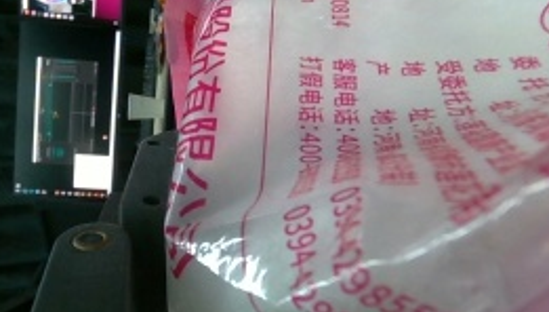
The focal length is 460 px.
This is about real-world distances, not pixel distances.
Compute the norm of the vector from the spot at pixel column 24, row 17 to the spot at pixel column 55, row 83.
Close to 26.4 cm.
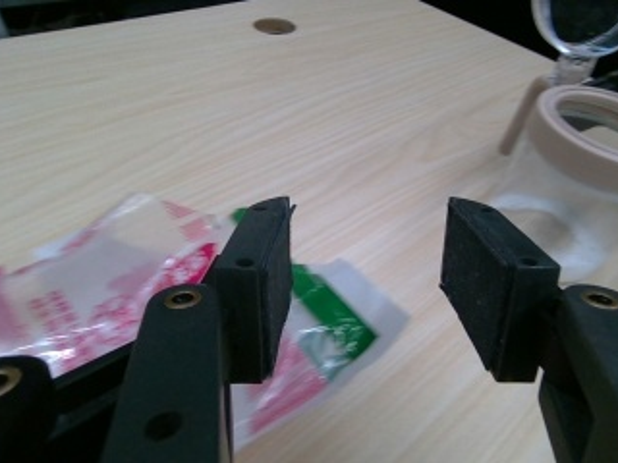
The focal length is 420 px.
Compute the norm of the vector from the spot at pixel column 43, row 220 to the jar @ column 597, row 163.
Close to 30.5 cm.
